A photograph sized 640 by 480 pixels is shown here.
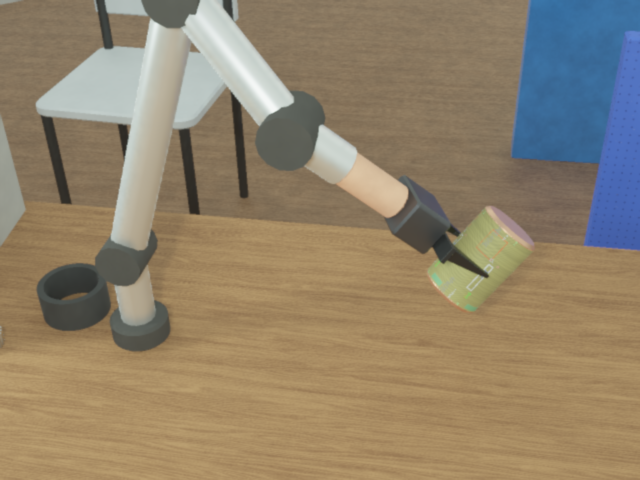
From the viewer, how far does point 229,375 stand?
108.3 cm

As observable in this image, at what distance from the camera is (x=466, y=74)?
3.353m

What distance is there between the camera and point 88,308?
3.781ft

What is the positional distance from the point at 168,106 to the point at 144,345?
35.3 centimetres

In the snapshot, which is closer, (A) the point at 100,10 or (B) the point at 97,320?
(B) the point at 97,320

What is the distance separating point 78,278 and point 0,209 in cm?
22.2

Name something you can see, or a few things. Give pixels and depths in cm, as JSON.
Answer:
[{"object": "can", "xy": [488, 252], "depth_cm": 93.9}]

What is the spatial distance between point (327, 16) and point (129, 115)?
206.2cm

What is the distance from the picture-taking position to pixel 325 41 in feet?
12.061

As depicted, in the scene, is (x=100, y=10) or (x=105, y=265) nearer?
(x=105, y=265)

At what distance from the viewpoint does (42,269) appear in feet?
4.208

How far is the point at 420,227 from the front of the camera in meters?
0.900

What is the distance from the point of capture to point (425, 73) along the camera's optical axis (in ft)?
11.056

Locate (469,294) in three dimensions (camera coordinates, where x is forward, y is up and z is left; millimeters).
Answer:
(956, -62, -171)

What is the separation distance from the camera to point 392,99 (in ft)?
10.426

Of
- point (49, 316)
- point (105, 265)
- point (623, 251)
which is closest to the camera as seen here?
point (105, 265)

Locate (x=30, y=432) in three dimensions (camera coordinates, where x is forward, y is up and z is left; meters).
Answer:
(1.010, -0.232, 0.349)

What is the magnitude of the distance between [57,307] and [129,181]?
0.260 m
